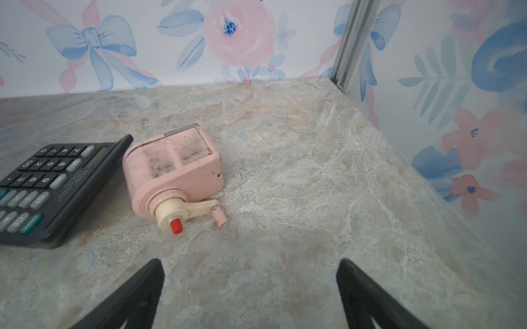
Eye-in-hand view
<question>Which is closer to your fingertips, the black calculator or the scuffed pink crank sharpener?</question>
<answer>scuffed pink crank sharpener</answer>
